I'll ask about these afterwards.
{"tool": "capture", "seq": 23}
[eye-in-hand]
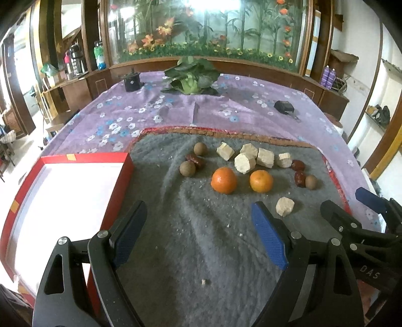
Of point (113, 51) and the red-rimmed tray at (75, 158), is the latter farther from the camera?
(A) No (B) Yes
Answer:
(A)
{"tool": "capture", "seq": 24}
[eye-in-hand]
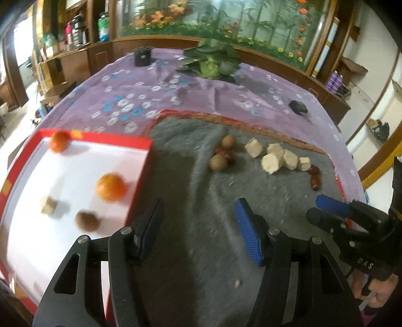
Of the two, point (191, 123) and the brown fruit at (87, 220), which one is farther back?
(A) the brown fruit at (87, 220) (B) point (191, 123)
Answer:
(B)
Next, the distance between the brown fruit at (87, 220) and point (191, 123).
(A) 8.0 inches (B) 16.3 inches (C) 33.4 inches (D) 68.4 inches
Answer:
(A)
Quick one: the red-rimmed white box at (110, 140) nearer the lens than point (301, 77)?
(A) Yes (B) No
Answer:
(A)
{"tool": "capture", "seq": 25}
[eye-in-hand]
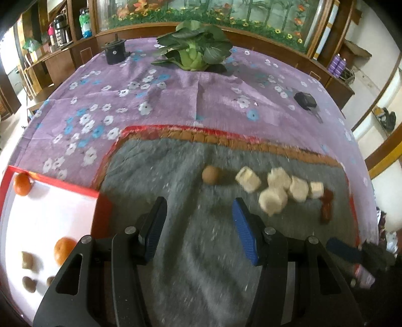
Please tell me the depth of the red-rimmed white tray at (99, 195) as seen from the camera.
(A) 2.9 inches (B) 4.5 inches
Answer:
(B)
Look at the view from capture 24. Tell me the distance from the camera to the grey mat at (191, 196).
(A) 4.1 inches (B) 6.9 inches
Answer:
(B)
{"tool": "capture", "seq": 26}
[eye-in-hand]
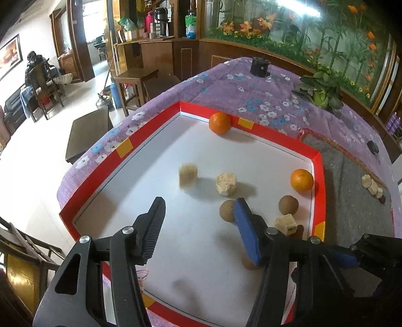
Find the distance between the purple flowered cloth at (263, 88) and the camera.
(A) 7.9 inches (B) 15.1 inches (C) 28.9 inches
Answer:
(B)
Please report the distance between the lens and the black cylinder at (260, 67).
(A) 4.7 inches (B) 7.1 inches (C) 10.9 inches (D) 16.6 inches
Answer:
(D)
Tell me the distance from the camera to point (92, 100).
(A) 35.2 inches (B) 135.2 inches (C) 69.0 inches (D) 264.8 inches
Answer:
(C)
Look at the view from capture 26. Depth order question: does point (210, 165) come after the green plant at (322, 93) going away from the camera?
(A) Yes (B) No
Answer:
(B)
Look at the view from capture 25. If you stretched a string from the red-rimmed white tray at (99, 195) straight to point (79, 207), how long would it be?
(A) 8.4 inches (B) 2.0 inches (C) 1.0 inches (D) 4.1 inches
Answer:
(B)
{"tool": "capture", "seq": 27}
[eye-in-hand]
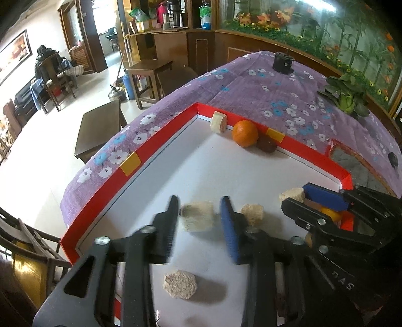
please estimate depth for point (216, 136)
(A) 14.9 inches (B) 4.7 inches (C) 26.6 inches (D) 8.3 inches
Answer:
(D)
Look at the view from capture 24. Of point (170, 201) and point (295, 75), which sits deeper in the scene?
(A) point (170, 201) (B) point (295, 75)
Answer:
(B)
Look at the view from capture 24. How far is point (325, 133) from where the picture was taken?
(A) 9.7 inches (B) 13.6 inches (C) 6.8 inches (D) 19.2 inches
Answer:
(B)
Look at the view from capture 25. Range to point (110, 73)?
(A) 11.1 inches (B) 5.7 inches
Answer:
(A)
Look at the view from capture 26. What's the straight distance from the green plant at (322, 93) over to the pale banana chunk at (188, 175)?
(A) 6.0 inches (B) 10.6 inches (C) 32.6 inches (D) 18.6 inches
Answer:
(D)
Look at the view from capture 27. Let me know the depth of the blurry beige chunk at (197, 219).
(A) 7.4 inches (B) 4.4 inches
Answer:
(B)
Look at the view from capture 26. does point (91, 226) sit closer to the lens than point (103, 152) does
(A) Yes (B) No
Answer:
(A)
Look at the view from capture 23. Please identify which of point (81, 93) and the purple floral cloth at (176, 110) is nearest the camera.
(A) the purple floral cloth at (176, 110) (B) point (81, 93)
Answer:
(A)
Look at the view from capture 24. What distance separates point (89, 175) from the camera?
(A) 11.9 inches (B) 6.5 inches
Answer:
(B)
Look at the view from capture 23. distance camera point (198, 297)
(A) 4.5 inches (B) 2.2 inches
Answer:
(A)
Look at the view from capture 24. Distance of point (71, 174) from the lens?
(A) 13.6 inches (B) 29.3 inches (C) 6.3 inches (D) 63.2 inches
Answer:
(C)
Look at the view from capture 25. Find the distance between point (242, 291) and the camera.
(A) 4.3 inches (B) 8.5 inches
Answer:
(A)
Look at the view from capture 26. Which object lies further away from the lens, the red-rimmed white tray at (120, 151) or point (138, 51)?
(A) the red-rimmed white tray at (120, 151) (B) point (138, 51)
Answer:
(B)
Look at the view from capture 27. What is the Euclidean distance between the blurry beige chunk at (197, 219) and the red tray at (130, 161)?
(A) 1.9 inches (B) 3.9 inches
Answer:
(B)
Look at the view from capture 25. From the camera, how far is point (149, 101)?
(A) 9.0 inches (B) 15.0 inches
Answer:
(A)
